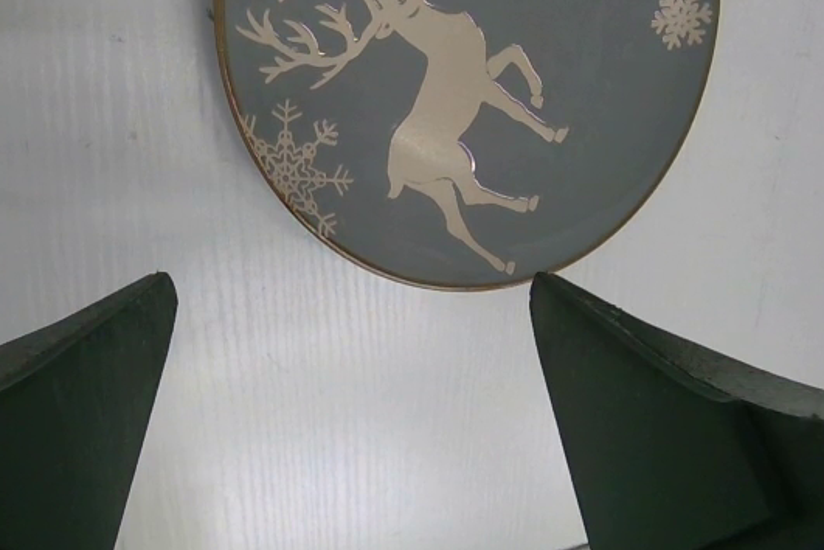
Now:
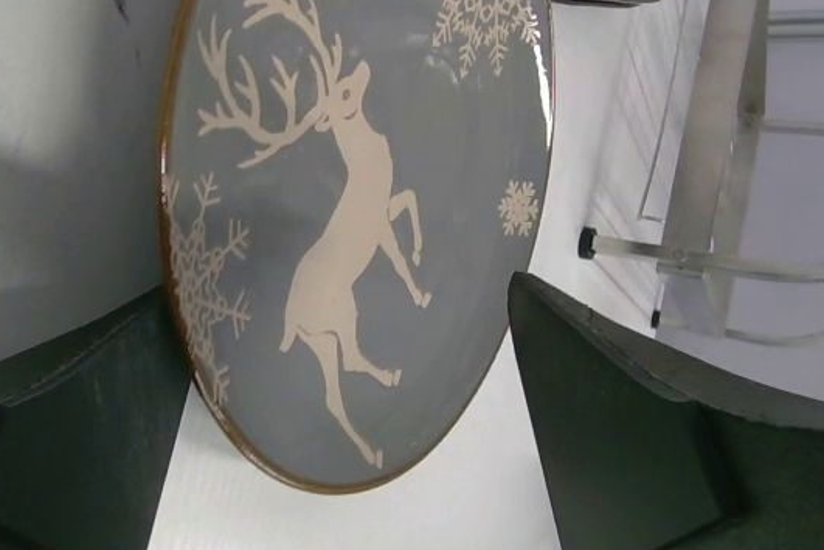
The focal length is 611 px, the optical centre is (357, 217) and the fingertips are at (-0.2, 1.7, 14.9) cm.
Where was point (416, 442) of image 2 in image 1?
[564, 249]
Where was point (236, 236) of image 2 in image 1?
[324, 132]
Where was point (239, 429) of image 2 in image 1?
[352, 252]
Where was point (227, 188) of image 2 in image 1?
[305, 105]
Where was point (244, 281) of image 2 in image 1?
[340, 158]
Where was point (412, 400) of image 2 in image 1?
[557, 217]
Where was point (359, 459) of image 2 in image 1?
[488, 267]
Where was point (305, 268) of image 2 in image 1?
[400, 137]
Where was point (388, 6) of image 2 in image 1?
out of view
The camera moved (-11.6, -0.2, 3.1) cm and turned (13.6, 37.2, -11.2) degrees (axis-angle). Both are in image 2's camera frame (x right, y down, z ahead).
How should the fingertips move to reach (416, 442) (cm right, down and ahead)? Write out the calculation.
Match in image 1: (564, 249)
Lens distortion: small
Corrected for the turn = (564, 249) rotated by (-13.6, -37.2, 11.2) degrees = (127, 405)
Disparity in x = 127 - 416 = -289 px
Pixels from centre = 127 - 357 = -230 px
Depth = (focal length × move right - pixels from centre × move ahead) / disparity = (611 × (-11.6) - (-230) × 3.1) / (-289) = (-7087.6 - (-713)) / (-289) = -6374.6 / (-289) = 22.1 cm
Right of the camera = (x - centre x) × depth / focal length = (416 - 357) × 22.1 / 611 = 2.1 cm
Down from the camera = (y - centre y) × depth / focal length = (442 - 217) × 22.1 / 611 = 8.1 cm
From the fingertips = (right, down, depth) - fingertips = (2.1, 8.1, 22.1) - (-0.2, 1.7, 14.9) = (2.3, 6.4, 7.2) cm
Would closing now pinch that exact spot? no
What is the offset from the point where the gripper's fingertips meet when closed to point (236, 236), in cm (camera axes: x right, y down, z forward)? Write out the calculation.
Match in image 1: (324, 132)
Lens distortion: small
Corrected for the turn = (324, 132) rotated by (-13.6, -37.2, 11.2) degrees = (-149, 225)
Disparity in x = -149 - 236 = -385 px
Pixels from centre = -149 - 357 = -506 px
Depth = (focal length × move right - pixels from centre × move ahead) / disparity = (611 × (-11.6) - (-506) × 3.1) / (-385) = (-7087.6 - (-1568.6)) / (-385) = -5519 / (-385) = 14.3 cm
Right of the camera = (x - centre x) × depth / focal length = (236 - 357) × 14.3 / 611 = -2.8 cm
Down from the camera = (y - centre y) × depth / focal length = (236 - 217) × 14.3 / 611 = 0.4 cm
From the fingertips = (right, down, depth) - fingertips = (-2.8, 0.4, 14.3) - (-0.2, 1.7, 14.9) = (-2.6, -1.3, -0.6) cm
Would closing now pinch that exact spot? maybe
